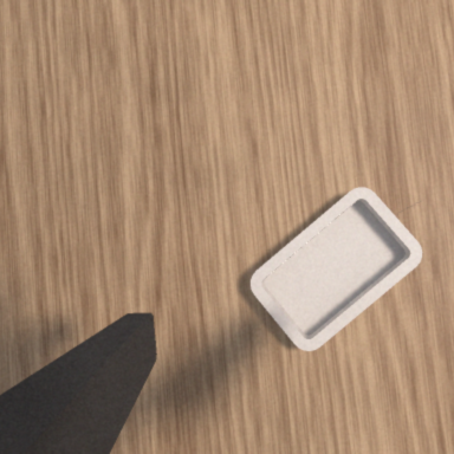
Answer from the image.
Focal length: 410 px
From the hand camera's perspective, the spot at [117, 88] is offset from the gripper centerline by nine centimetres up.
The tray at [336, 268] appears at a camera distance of twenty-five centimetres.
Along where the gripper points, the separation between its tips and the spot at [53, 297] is fourteen centimetres.
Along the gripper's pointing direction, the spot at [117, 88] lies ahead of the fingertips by seventeen centimetres.
